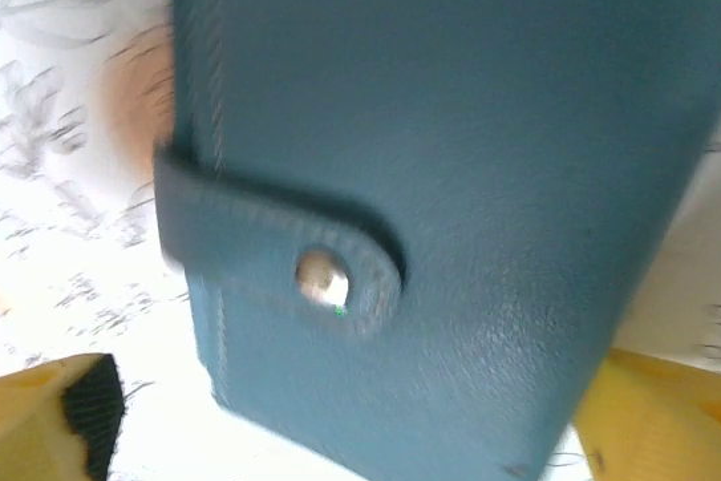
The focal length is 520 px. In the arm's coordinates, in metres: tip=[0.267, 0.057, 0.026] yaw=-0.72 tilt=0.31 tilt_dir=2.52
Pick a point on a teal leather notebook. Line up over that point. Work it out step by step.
Teal leather notebook: pixel (446, 122)
Going straight down, the gripper lands at: (345, 369)
Offset right in the image: about 0.013 m
Offset up in the image: about 0.047 m
Image right, in the arm's axes = (cos(yaw), sin(yaw)) = (cos(-0.72), sin(-0.72)) = (0.752, -0.659)
Image up, in the arm's axes = (-sin(yaw), cos(yaw)) = (0.659, 0.752)
Move = offset right * image right + offset up * image up = 0.013 * (0.752, -0.659) + 0.047 * (0.659, 0.752) = (0.041, 0.027) m
Target = tip + move = (0.267, 0.057) + (0.041, 0.027) = (0.308, 0.084) m
Length of the move = sqrt(0.041^2 + 0.027^2) = 0.049 m
Lined up to begin with (within 0.02 m)? 0.049 >= 0.02, so no
